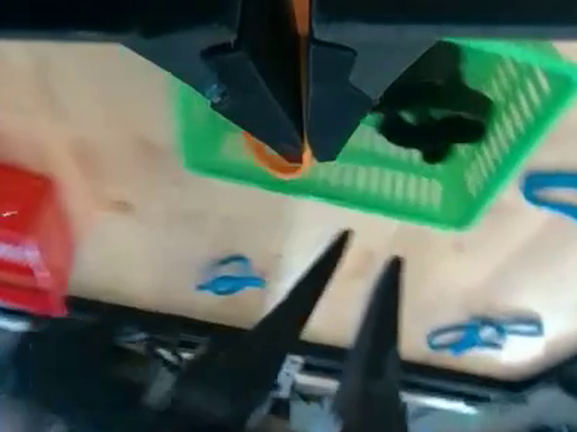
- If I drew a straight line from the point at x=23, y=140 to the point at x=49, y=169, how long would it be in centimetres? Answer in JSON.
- {"result_cm": 2.8}
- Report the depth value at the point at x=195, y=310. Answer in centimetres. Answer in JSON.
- {"result_cm": 55.1}
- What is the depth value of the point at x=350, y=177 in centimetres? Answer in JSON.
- {"result_cm": 24.7}
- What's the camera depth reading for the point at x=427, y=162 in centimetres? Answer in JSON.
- {"result_cm": 25.1}
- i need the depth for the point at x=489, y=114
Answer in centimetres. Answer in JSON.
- {"result_cm": 20.0}
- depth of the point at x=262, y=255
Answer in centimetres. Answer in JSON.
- {"result_cm": 42.2}
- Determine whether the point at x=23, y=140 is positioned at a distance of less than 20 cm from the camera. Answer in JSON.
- {"result": false}
